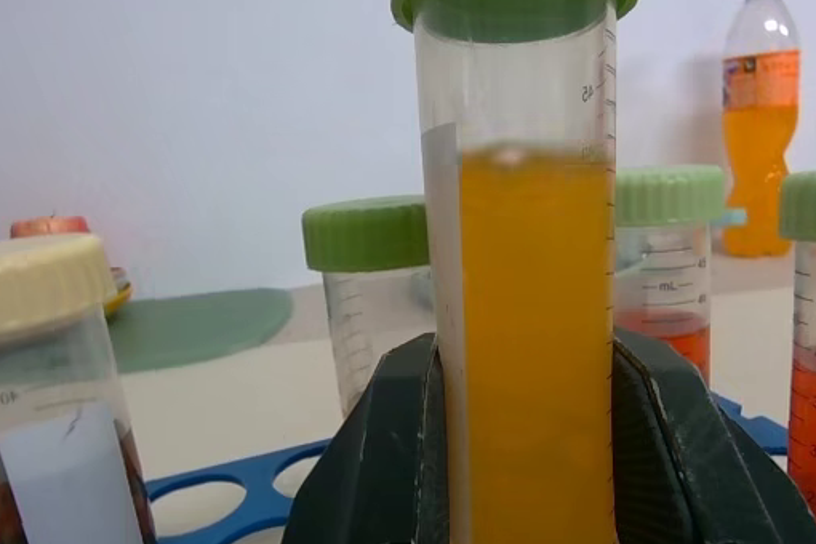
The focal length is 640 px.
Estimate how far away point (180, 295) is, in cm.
59.7
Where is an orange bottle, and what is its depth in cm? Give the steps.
Location: (762, 48)
Opposite edges: (724, 109), (797, 109)
Size in the image = 797 − 724 = 73 px
Actual size ≈ 5.9 cm
Depth = focal length × actual size ÷ size in the image = 640 × 5.9 ÷ 73 = 51.7 cm
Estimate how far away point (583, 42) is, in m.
0.076
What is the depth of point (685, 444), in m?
0.066
